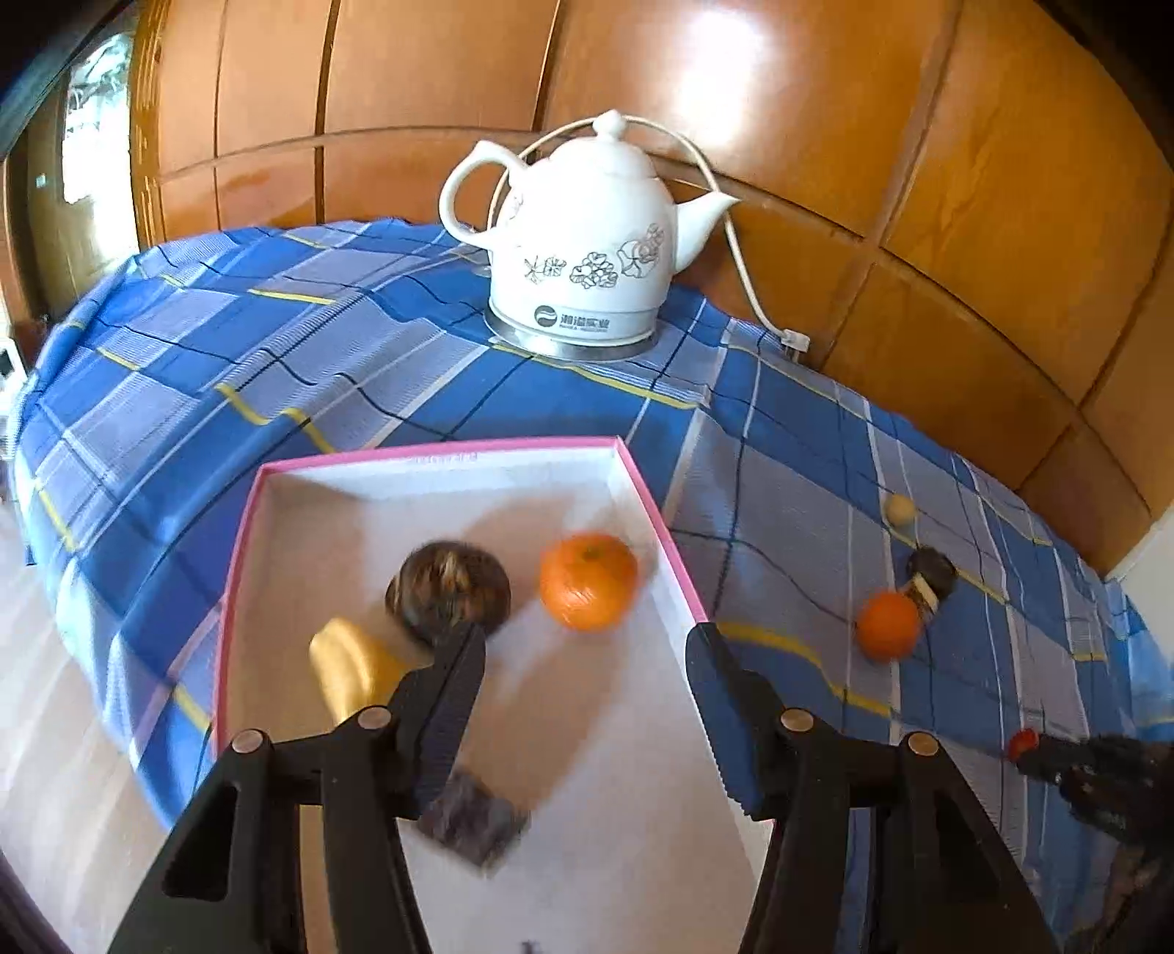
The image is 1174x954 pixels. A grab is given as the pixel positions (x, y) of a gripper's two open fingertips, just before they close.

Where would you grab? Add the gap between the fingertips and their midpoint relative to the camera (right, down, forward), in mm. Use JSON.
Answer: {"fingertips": [[869, 489], [929, 535]], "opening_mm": 66, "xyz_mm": [243, 1, 285]}

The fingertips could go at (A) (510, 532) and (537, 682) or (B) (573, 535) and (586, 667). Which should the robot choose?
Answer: B

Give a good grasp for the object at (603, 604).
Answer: [[569, 529], [604, 674]]

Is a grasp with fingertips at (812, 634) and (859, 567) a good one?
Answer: No

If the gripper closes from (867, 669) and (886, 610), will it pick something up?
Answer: Yes

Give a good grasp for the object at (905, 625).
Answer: [[867, 589], [889, 685]]

